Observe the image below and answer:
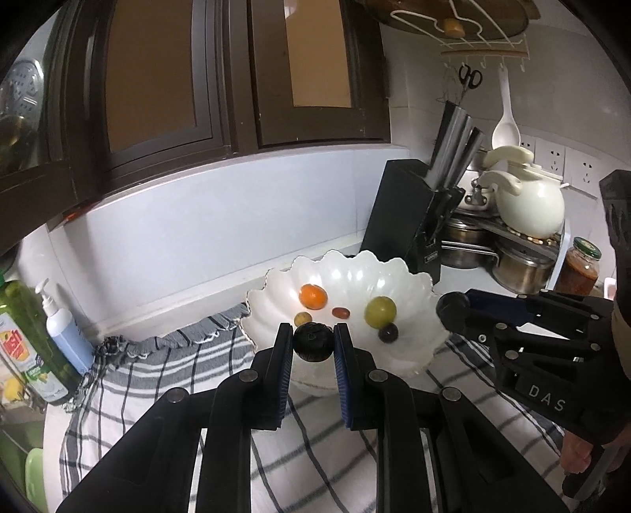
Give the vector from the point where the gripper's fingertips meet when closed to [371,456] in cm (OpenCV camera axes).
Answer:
(6.2, 16.3, 6.3)

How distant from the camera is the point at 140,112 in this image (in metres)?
0.325

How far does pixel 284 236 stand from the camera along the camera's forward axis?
455 mm

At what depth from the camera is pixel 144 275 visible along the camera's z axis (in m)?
0.339

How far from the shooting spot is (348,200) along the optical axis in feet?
1.631

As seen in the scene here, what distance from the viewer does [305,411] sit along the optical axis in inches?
9.98

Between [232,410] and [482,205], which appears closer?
[232,410]

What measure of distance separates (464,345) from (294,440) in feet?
0.906

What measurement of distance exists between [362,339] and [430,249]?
0.205m

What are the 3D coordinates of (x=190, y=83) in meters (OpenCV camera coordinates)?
(-0.258, -0.390, 0.350)

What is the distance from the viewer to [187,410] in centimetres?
6.2

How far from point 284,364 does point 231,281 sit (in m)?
0.363

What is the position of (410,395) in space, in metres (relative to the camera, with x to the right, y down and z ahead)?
(0.032, 0.042, 0.067)

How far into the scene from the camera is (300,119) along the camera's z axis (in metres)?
0.432

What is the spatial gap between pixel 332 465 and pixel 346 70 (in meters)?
0.737

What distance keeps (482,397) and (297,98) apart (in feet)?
2.003

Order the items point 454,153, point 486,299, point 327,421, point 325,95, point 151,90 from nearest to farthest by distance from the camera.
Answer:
point 486,299 < point 327,421 < point 454,153 < point 151,90 < point 325,95

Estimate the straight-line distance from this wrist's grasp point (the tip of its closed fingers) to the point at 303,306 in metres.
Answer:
0.276

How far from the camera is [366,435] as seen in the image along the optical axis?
218mm

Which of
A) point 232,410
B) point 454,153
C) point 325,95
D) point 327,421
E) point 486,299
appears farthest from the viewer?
point 325,95

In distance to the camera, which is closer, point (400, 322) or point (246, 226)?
point (400, 322)

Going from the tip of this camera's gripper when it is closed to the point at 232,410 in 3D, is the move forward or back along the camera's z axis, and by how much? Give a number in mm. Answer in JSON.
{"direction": "back", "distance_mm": 70}

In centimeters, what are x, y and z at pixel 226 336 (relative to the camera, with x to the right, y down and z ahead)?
(-14.1, 11.2, 37.0)

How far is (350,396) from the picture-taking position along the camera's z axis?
2.91 inches

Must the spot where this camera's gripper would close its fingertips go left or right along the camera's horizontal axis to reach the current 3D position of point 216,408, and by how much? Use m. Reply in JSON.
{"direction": "left", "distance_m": 0.029}

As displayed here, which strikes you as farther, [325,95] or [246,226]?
[325,95]

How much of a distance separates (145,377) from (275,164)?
0.416 m
